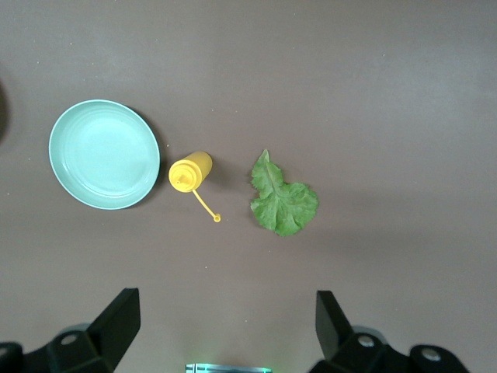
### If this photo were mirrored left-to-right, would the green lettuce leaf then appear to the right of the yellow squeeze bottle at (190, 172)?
no

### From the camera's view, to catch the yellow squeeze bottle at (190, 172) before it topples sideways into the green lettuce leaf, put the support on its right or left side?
right

